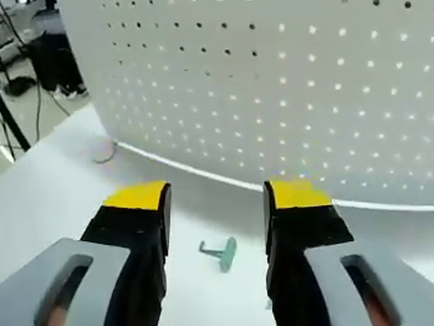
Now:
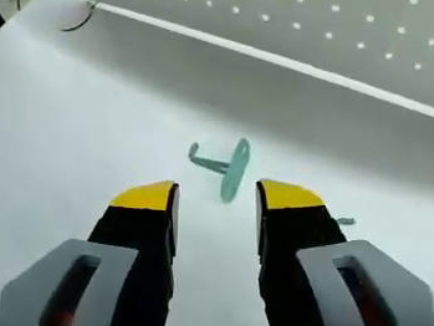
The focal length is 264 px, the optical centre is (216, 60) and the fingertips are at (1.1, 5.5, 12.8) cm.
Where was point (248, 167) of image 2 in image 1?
[237, 253]
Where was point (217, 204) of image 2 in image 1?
[215, 274]
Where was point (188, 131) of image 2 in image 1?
[198, 234]
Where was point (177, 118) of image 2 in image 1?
[189, 226]
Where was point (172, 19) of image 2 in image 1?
[184, 161]
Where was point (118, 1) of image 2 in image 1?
[138, 142]
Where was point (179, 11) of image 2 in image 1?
[190, 153]
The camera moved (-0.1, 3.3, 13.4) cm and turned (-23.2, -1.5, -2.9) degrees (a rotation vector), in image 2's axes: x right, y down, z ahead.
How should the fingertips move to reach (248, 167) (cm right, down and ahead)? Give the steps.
Same point in image 1: (237, 253)
Lens distortion: too large to triangulate
Estimated depth ≈ 17.6 cm
Right of the camera ≈ 2.2 cm
Down from the camera ≈ 7.6 cm
From the fingertips = (right, down, depth) - fingertips = (2.2, 7.6, 17.6) - (1.1, 5.5, 12.8) = (1.1, 2.1, 4.8) cm
Between the fingers? no
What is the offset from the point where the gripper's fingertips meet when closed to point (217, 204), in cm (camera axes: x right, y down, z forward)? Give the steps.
Same point in image 1: (215, 274)
Lens distortion: too large to triangulate
Estimated depth ≈ 16.0 cm
Right of the camera ≈ 0.0 cm
Down from the camera ≈ 9.8 cm
From the fingertips = (right, down, depth) - fingertips = (0.0, 9.8, 16.0) - (1.1, 5.5, 12.8) = (-1.1, 4.3, 3.2) cm
Between the fingers? no
